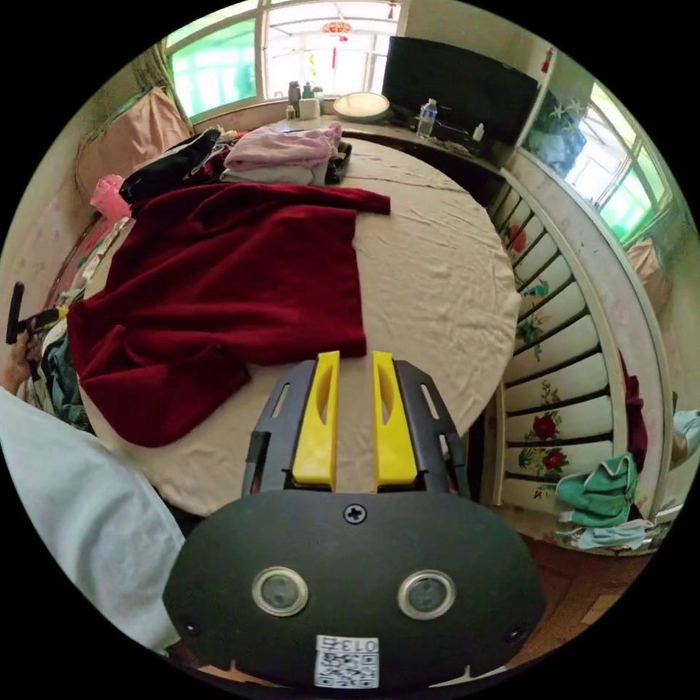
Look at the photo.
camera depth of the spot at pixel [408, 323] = 11.0 inches
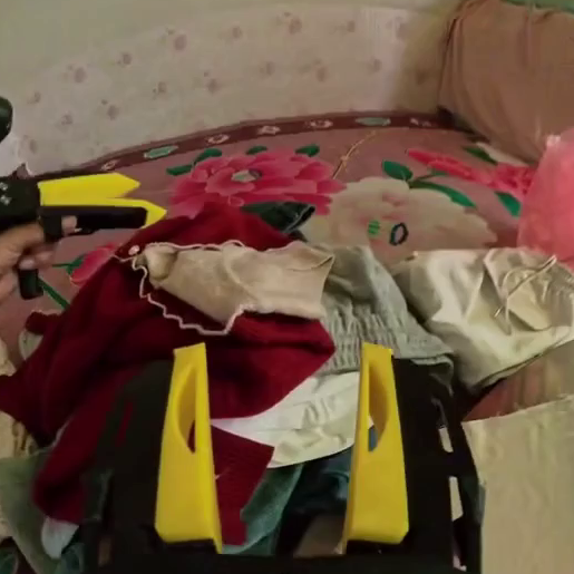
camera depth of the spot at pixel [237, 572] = 1.5 inches
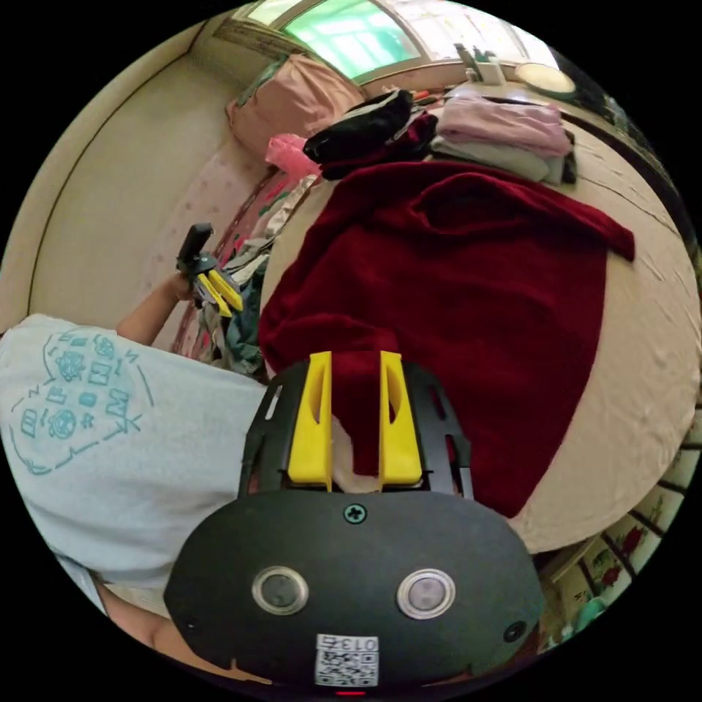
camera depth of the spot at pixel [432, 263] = 10.5 inches
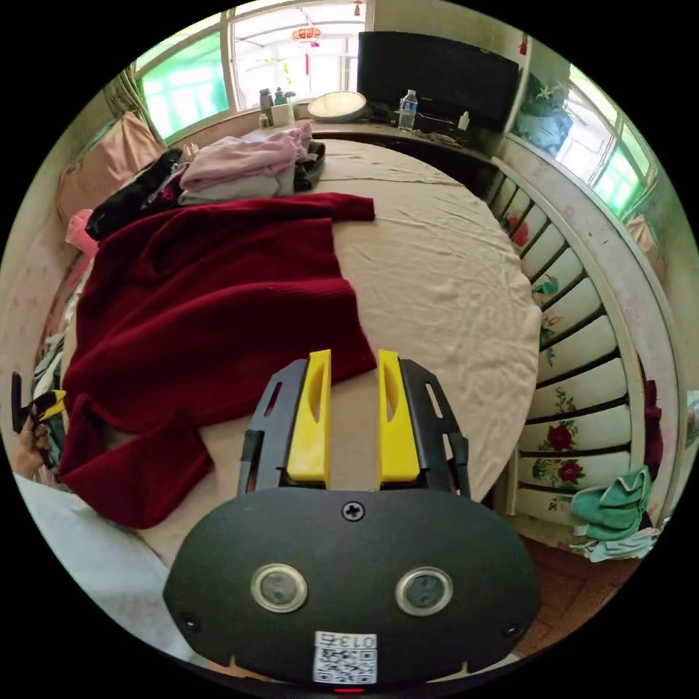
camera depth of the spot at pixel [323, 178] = 13.8 inches
